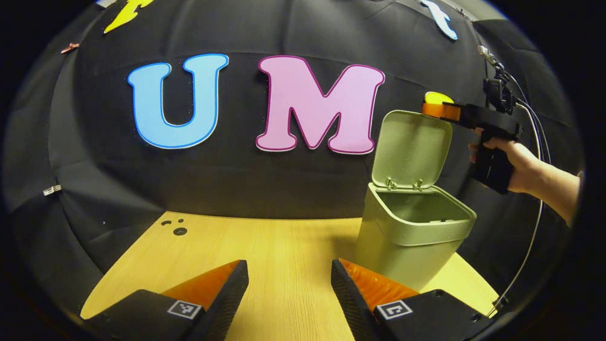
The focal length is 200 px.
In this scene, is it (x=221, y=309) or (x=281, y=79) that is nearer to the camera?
(x=221, y=309)

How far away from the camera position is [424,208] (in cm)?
43.7

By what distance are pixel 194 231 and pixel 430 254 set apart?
0.701 meters

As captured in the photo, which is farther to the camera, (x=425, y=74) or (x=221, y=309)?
(x=425, y=74)

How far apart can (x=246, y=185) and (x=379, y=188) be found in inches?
15.73

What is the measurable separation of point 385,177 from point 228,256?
0.495 meters

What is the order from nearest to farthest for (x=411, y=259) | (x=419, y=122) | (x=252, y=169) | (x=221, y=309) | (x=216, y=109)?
(x=221, y=309), (x=411, y=259), (x=419, y=122), (x=216, y=109), (x=252, y=169)

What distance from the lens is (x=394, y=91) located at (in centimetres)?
51.6

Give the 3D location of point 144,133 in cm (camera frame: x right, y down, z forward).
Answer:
(-48.2, -13.7, 44.1)

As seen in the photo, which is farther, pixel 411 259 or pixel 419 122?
pixel 419 122

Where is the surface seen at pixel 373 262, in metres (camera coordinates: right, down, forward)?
(0.146, 0.205, 0.331)

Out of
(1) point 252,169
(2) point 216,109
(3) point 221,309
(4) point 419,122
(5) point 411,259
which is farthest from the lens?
(1) point 252,169

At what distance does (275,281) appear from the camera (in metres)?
0.418

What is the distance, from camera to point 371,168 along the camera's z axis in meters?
0.627

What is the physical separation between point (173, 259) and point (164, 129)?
0.441 meters

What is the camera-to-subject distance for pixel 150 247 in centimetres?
44.4

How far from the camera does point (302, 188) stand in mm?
633

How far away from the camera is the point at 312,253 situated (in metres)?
0.541

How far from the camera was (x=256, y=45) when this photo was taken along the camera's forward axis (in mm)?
405

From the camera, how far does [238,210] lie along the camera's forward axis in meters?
0.650

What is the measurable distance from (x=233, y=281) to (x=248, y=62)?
523mm

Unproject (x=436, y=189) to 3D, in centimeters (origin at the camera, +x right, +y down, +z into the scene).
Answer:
(33.7, 5.1, 40.2)

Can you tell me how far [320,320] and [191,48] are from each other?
32.81 inches
